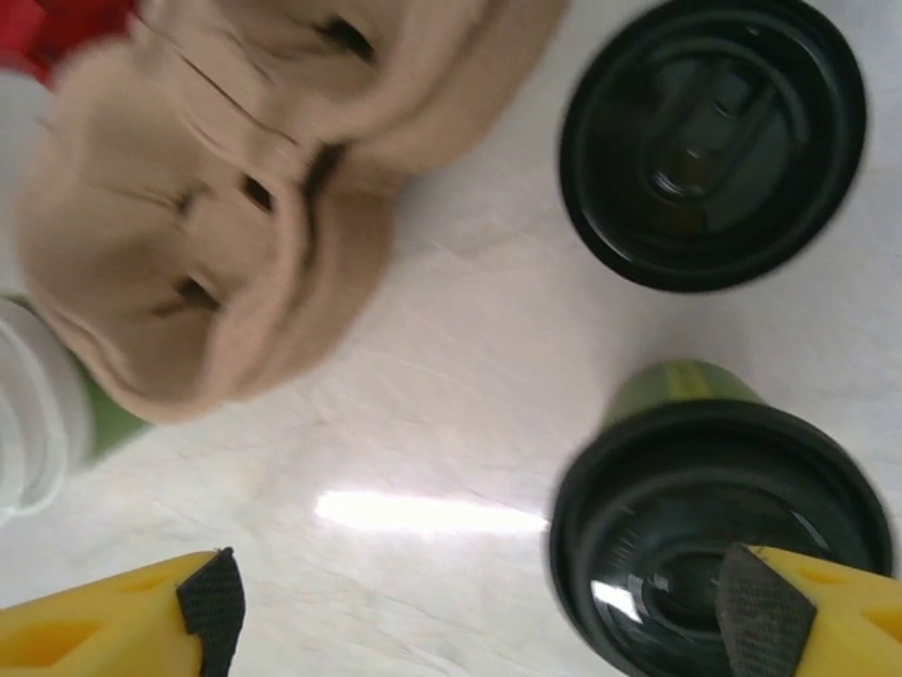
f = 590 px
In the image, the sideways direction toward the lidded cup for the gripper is right.
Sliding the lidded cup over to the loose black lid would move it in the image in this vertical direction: up.
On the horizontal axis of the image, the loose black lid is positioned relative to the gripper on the right.
